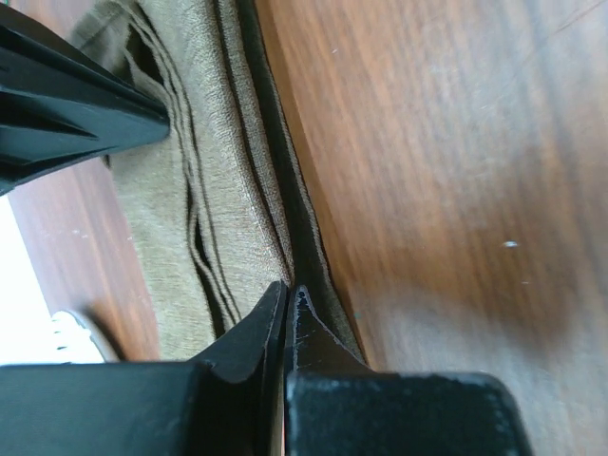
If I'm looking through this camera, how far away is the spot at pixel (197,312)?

The camera is separated from the spot at pixel (197,312) by 21.7 cm.

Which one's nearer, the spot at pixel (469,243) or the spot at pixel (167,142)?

Measured from the camera, the closer of the spot at pixel (469,243) and the spot at pixel (167,142) is the spot at pixel (469,243).

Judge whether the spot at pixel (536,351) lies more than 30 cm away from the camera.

Nope.

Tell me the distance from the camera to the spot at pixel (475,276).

Relative to the camera, the spot at pixel (475,276) sits at a depth of 12.5 cm.

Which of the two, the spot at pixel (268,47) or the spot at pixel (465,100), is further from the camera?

Out of the spot at pixel (268,47) and the spot at pixel (465,100), the one further from the camera is the spot at pixel (268,47).

